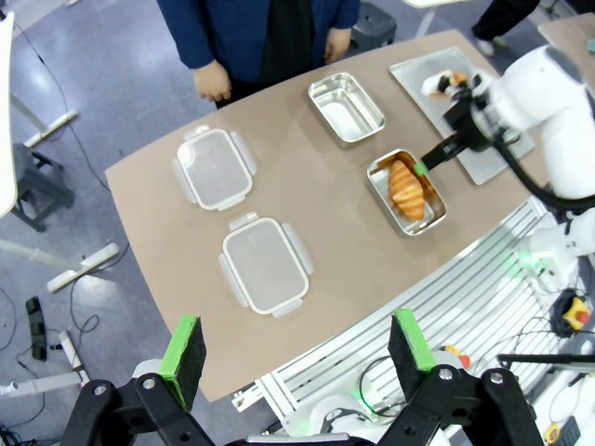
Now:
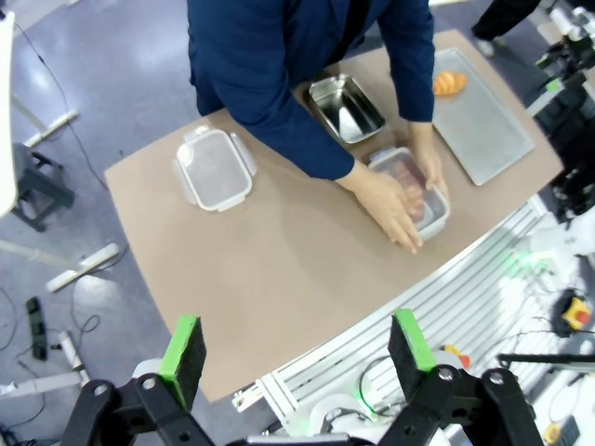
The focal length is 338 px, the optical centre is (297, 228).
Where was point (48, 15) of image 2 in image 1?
[49, 15]
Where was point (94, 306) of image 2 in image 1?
[93, 306]
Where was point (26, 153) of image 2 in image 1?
[26, 153]
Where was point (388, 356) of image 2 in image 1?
[388, 356]
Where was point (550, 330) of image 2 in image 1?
[551, 330]
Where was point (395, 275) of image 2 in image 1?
[395, 275]
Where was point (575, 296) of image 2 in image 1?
[575, 297]
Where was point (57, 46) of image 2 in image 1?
[57, 46]
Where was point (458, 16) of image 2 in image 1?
[459, 16]
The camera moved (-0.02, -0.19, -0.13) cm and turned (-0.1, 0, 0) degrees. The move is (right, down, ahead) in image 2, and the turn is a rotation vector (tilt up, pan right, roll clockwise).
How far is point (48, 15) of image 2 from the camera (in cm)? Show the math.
In image 1: (49, 15)
Lens distortion: too large to triangulate
Depth by eye ≈ 200.3 cm
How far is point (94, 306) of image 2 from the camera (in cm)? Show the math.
In image 1: (93, 306)
Lens distortion: too large to triangulate
Depth by eye ≈ 151.2 cm
